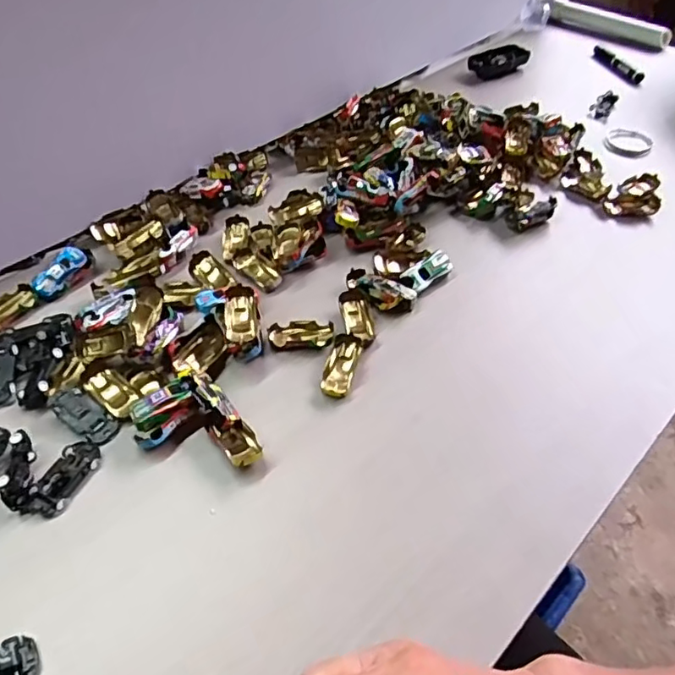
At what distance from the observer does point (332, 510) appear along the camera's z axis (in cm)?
45.8

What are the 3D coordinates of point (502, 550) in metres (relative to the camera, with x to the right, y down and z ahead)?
(0.124, 0.161, 0.438)

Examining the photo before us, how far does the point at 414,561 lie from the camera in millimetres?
434

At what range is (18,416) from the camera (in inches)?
19.89

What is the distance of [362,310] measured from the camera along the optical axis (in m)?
0.586

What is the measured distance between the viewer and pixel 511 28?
1.080 metres

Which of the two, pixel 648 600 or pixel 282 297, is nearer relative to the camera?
pixel 282 297

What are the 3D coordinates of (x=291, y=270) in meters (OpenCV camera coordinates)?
(-0.050, -0.073, 0.631)

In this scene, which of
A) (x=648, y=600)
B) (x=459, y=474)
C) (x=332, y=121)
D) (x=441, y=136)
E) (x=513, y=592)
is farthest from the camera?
(x=648, y=600)

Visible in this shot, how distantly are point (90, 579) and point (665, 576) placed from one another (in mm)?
1099

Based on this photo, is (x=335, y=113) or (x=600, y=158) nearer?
(x=600, y=158)

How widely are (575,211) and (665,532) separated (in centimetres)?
82.2

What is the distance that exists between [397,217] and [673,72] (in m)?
0.625

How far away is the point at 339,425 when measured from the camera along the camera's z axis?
506 millimetres

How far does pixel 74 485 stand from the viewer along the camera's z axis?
18.02 inches

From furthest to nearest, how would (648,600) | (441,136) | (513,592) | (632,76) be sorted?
(648,600) → (632,76) → (441,136) → (513,592)

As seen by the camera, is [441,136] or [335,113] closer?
[441,136]

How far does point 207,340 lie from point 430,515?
257 millimetres

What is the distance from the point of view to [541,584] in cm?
41.5

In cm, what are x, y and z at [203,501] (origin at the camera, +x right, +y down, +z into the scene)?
(-10.5, 12.8, 45.3)

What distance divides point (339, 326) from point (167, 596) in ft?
0.902

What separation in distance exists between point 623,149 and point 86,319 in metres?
0.707

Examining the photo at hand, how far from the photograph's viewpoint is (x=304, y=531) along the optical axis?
0.443 metres
